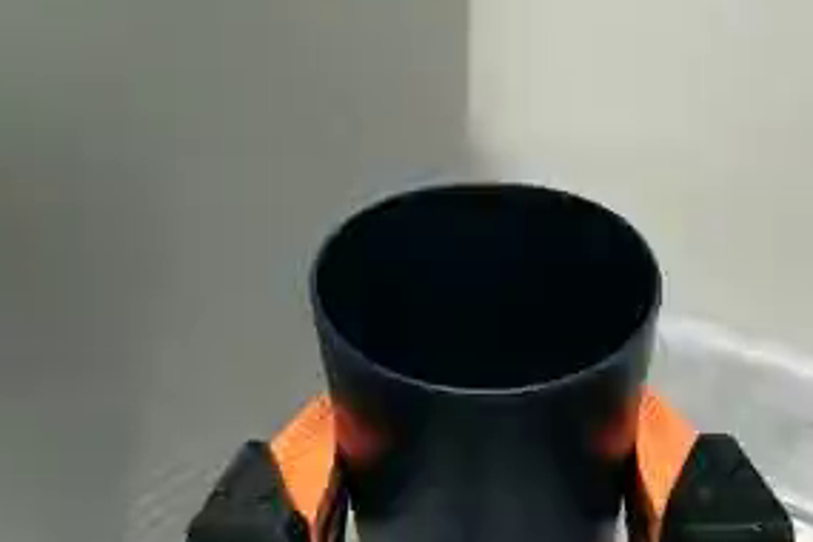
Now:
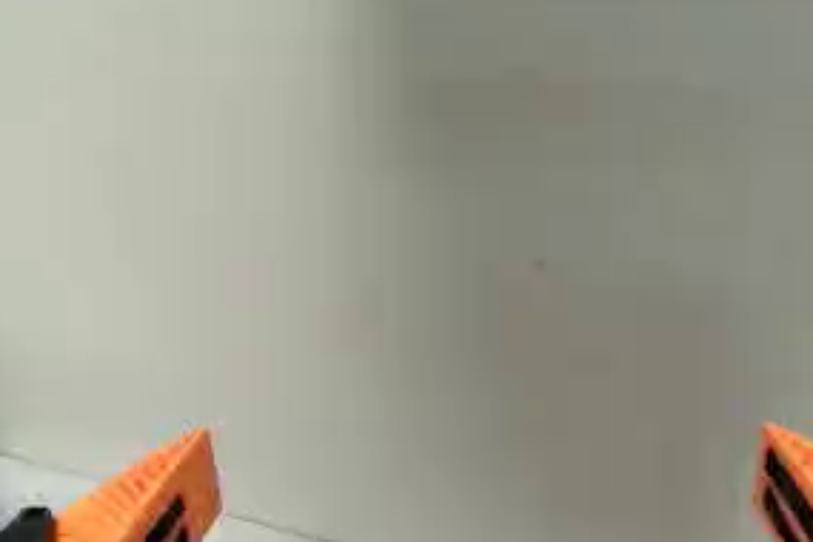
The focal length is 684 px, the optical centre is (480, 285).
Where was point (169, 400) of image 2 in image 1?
[714, 199]
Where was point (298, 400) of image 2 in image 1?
out of view
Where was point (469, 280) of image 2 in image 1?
out of view
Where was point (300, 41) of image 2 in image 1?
out of view
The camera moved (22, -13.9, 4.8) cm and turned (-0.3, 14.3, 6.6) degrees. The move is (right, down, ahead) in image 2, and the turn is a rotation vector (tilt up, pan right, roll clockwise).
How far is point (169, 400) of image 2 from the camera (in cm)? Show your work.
In image 1: (714, 199)
Lens distortion: small
With the camera's turn undone = (714, 199) rotated by (0.3, -14.3, -6.6) degrees = (524, 184)
Disparity in x = 524 - 169 = 355 px
Pixels from centre = 524 - 480 = 44 px
Depth = (focal length * move right - pixels from centre * move ahead) / disparity = (684 * 22 - 44 * 4.8) / 355 = (15048 - 211.2) / 355 = 14836.8 / 355 = 41.8 cm
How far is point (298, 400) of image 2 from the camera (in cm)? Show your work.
In image 1: out of view, so can't triangulate
Depth by eye ~ 38.7 cm
